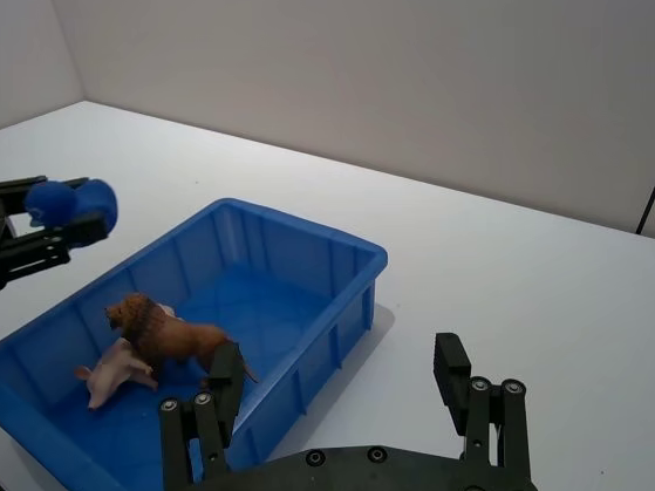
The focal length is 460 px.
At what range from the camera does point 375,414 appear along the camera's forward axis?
0.33 m

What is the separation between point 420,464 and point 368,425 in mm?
219

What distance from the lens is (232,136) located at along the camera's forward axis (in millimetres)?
710

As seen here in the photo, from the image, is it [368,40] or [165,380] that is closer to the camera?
[165,380]

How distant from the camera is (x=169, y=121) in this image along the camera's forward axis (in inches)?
30.43

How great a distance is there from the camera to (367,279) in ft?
1.09

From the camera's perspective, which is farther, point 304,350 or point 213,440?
point 304,350

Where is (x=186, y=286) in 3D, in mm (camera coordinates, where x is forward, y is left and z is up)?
(410, 125, -36)

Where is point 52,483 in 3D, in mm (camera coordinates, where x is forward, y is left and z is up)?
(295, 176, -152)

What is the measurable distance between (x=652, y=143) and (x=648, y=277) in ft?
0.41

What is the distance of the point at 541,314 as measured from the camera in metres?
0.39

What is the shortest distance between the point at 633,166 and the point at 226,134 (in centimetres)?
54.3

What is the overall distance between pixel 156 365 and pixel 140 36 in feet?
1.90

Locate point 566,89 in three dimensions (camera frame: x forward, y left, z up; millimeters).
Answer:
(443, -233, 152)

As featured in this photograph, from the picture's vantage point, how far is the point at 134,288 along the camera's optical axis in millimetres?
363

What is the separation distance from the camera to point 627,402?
323 mm

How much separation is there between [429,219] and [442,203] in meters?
0.04

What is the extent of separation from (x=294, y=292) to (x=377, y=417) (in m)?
0.14

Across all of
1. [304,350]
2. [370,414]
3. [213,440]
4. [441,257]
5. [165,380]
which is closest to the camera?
[213,440]

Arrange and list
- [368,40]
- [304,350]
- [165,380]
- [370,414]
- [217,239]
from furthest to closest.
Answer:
[368,40] > [217,239] > [165,380] > [370,414] > [304,350]

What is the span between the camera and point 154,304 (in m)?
0.33

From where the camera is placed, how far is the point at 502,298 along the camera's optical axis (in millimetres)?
411

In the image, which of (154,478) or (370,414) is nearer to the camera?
(154,478)
